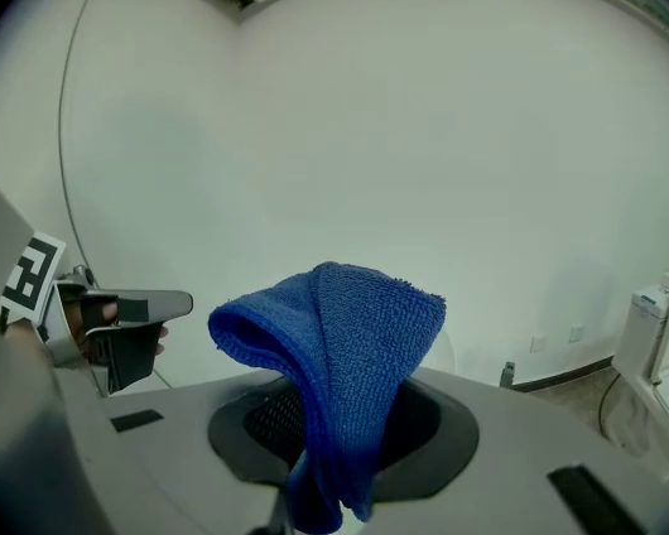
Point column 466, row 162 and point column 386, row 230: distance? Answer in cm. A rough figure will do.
Just about 39 centimetres.
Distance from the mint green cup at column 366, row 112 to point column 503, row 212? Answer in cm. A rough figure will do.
I can't spot any mint green cup.
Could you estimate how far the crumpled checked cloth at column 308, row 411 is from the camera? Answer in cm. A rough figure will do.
I can't tell, because I don't see any crumpled checked cloth.
